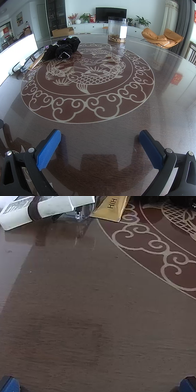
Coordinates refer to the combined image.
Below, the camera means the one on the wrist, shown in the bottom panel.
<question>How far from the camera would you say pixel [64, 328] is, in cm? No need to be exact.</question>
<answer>About 14 cm.</answer>
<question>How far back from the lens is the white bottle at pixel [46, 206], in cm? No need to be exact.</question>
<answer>About 20 cm.</answer>
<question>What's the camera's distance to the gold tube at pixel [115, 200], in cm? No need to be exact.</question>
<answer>About 24 cm.</answer>
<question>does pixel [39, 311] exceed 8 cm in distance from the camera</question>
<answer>Yes.</answer>
